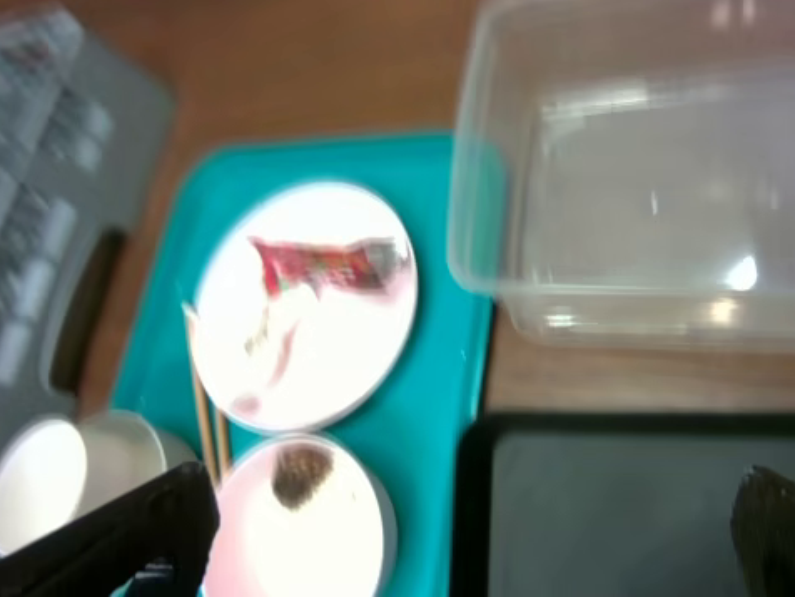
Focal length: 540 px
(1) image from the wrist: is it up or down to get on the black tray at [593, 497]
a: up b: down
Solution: b
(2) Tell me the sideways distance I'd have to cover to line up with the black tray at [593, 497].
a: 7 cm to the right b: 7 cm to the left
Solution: a
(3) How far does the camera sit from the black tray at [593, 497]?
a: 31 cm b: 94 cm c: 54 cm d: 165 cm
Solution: a
